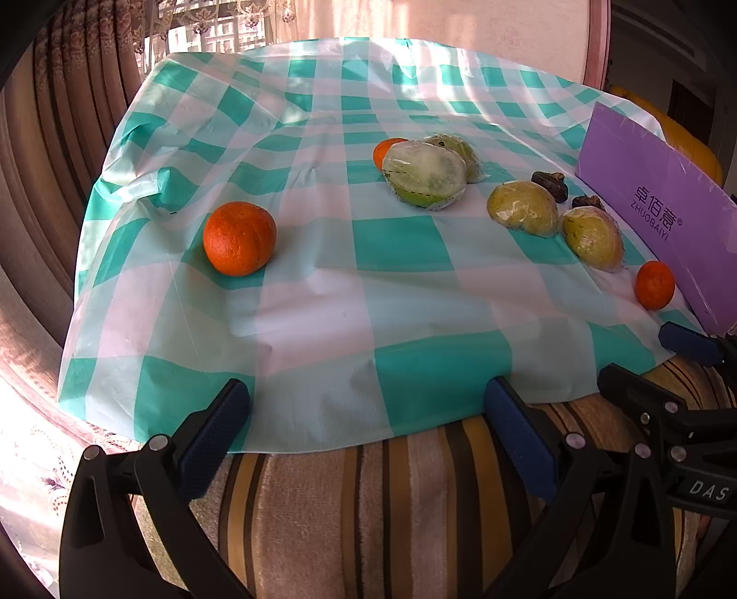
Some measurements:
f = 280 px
In this picture, how far from the camera is the point at [600, 312], in m? Answer in JSON. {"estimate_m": 0.135}
How much extra distance from the camera does the point at [427, 114] have compared with the point at [604, 276], in m? Answer in JSON. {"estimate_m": 0.273}
With the point at [569, 407] as zero, what's the depth of the point at [224, 217], in m? Answer in JSON. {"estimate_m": 0.038}
the depth at the point at [293, 405], in m? Answer in JSON. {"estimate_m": 0.101}
how far away is the point at [352, 460] from the camera in this shot
(in m) Answer in JSON. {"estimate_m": 0.089}
how far apart the point at [569, 407] and the point at [600, 312]
(in m) Answer in JSON. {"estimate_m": 0.080}
